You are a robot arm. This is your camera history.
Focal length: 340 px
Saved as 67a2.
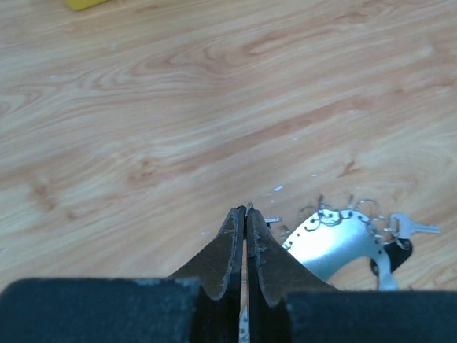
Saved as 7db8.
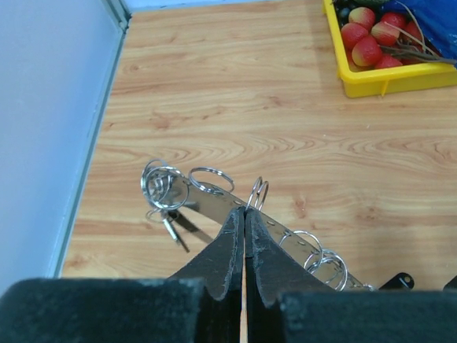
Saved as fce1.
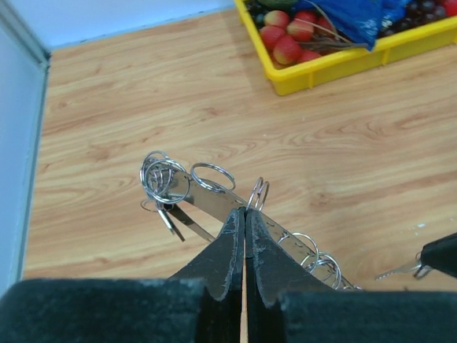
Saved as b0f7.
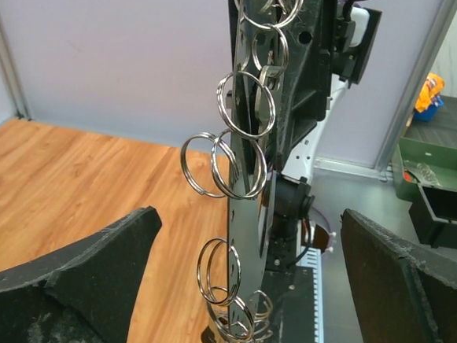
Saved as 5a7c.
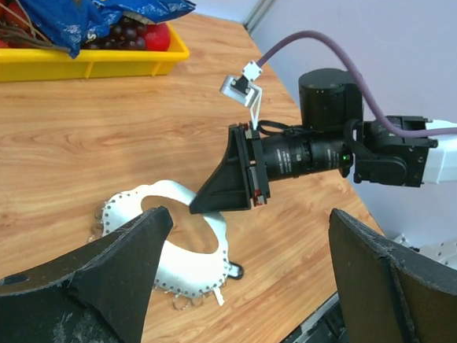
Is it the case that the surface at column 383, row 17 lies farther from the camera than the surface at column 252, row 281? yes
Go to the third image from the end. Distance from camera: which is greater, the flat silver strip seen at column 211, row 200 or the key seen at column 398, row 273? key
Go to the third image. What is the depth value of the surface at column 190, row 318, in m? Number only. 0.033
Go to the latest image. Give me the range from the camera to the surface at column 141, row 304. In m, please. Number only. 0.120
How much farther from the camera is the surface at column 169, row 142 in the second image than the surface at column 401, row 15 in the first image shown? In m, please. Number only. 0.151
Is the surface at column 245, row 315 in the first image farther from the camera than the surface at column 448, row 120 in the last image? no
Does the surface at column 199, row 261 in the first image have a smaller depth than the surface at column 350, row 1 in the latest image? yes
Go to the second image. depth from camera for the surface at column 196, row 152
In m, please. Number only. 0.518
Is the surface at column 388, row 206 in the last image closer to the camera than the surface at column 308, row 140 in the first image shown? no
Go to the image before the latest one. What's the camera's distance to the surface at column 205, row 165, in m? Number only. 0.860
